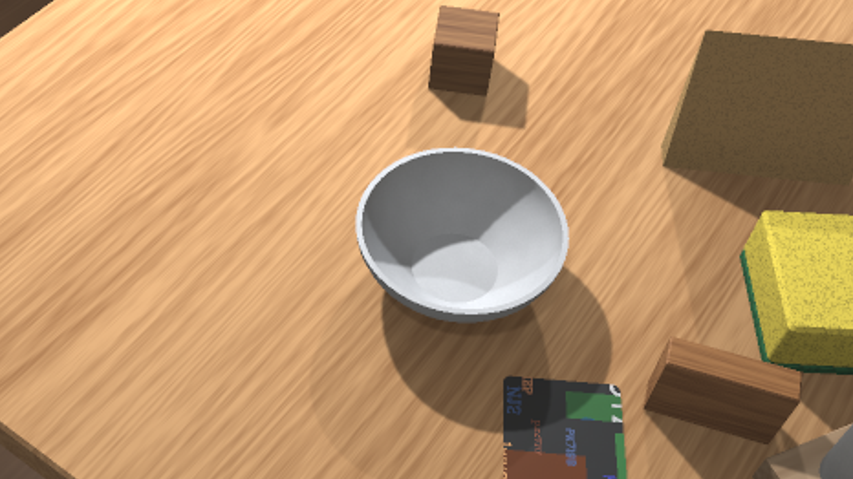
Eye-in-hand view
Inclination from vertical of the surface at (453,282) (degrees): 90
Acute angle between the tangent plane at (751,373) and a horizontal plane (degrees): 0
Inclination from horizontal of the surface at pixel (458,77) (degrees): 90
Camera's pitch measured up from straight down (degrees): 38
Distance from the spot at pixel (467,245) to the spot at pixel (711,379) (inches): 5.5
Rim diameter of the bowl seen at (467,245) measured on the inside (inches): 3.7
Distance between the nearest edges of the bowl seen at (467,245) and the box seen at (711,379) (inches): 2.2
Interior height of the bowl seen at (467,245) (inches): 1.3
